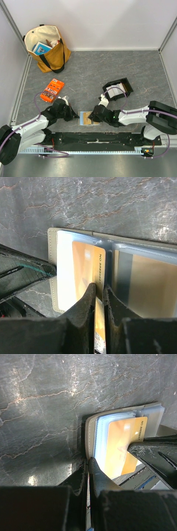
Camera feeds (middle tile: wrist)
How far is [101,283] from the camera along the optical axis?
149 millimetres

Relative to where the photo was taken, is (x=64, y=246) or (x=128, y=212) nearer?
(x=128, y=212)

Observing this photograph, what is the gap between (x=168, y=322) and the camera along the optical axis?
32 millimetres

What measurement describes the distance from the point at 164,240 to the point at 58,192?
4.61 inches

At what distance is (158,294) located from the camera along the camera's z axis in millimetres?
118

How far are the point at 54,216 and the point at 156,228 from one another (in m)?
0.114

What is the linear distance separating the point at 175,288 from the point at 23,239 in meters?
0.206

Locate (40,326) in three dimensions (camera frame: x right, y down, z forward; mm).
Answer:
(-10, 12, 34)

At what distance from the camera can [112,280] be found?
0.477 ft

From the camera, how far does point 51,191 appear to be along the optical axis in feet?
0.582

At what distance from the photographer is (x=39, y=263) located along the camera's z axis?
0.184 m

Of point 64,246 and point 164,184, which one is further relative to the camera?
point 64,246

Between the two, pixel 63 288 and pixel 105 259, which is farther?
pixel 63 288

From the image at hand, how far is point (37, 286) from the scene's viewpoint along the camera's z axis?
25.1 centimetres

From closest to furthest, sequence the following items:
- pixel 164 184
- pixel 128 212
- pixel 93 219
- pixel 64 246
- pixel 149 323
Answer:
pixel 149 323 < pixel 164 184 < pixel 128 212 < pixel 93 219 < pixel 64 246

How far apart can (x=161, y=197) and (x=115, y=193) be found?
37mm

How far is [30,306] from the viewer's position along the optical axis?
11.26 inches

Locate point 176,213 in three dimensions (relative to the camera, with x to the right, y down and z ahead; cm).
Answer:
(5.7, -3.4, 10.4)

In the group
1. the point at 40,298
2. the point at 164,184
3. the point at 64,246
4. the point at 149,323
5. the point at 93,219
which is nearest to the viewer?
the point at 149,323

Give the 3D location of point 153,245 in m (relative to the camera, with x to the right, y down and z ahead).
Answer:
(0.048, -0.015, 0.119)

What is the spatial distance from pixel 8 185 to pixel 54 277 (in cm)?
14.1

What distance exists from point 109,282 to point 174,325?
11.6 cm

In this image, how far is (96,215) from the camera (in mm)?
147
